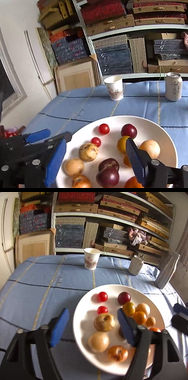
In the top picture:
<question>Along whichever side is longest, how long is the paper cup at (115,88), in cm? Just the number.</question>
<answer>10.3</answer>
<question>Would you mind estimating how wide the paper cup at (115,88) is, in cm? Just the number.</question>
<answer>6.2</answer>
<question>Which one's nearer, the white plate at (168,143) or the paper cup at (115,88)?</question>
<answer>white plate</answer>
